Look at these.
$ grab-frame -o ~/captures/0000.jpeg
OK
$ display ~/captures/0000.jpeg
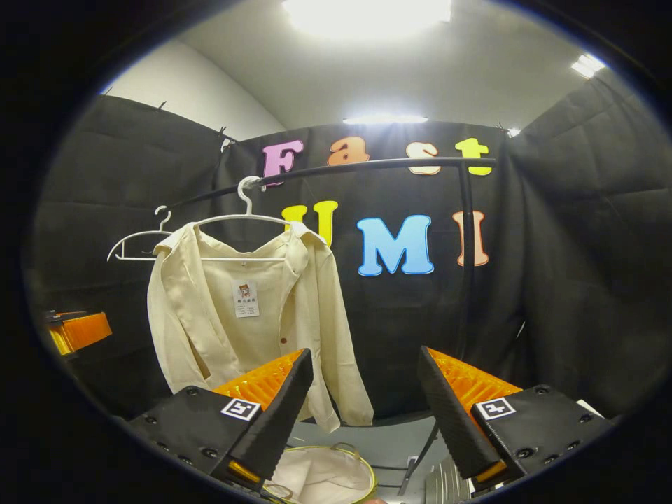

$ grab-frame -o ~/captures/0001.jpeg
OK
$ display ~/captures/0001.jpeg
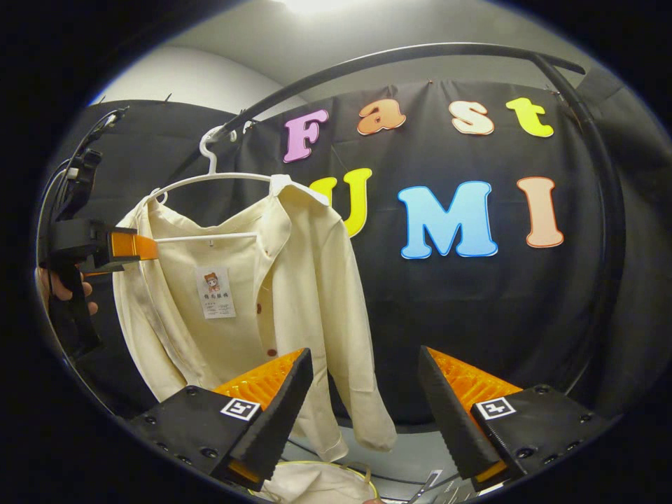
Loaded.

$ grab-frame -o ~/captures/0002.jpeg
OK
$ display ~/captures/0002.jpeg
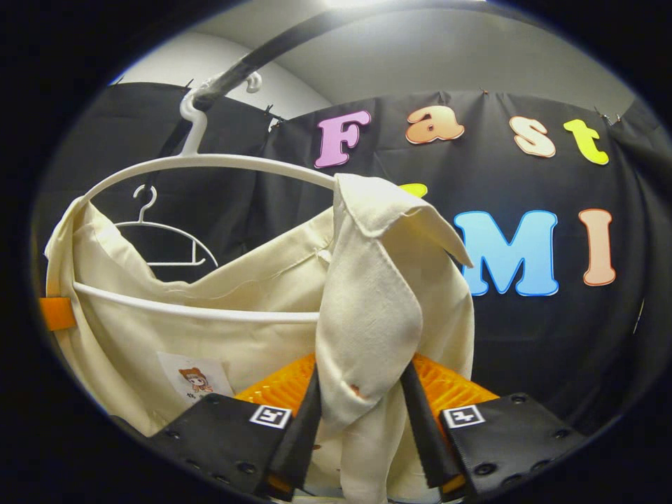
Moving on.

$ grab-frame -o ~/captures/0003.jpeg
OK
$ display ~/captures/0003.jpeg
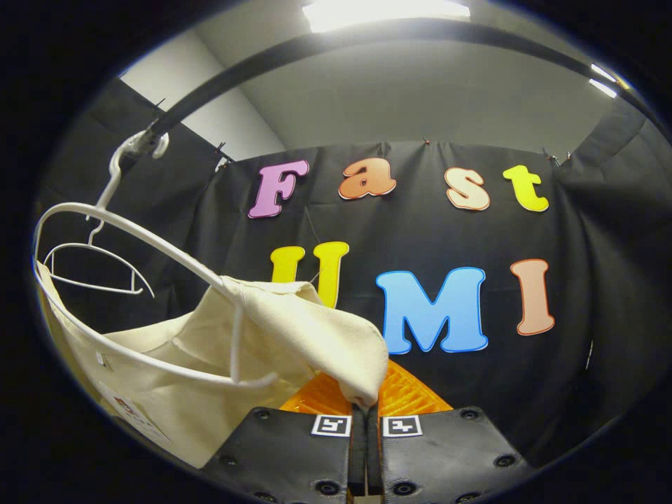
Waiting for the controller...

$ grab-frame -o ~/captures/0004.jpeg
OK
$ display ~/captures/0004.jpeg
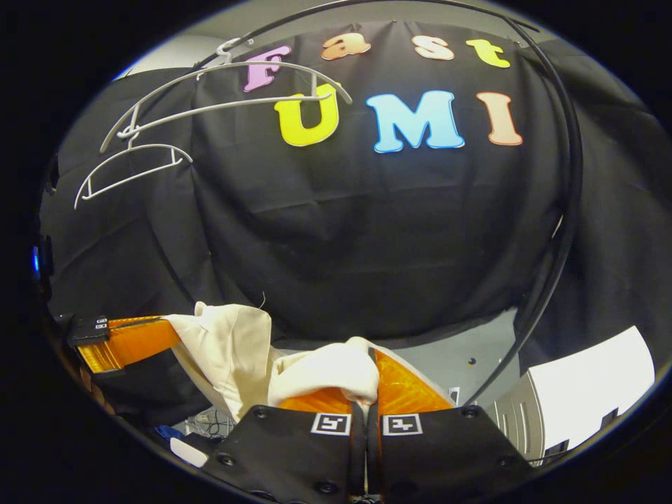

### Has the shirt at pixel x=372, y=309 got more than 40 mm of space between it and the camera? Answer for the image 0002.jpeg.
Yes

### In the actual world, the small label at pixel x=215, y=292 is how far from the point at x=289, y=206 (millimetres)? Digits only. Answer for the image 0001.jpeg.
183

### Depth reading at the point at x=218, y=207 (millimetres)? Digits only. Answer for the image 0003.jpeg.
970

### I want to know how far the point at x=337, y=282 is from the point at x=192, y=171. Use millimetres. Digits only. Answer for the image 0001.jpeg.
1366

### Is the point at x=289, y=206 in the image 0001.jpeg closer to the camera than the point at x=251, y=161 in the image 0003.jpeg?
Yes

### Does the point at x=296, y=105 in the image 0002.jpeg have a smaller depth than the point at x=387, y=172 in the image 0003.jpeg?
No

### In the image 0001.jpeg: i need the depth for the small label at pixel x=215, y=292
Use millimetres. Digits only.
298

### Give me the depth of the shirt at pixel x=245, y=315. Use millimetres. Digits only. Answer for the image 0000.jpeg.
440

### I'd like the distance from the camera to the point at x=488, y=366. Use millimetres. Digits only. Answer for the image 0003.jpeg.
468

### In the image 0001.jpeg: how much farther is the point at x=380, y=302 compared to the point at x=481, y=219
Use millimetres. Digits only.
158

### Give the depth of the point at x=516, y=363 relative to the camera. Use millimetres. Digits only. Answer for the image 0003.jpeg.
439

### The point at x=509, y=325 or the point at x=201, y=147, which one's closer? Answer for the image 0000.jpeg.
point at x=509, y=325

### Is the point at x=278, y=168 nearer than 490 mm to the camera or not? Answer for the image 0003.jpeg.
No

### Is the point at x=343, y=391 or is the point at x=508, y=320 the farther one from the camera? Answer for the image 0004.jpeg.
point at x=508, y=320

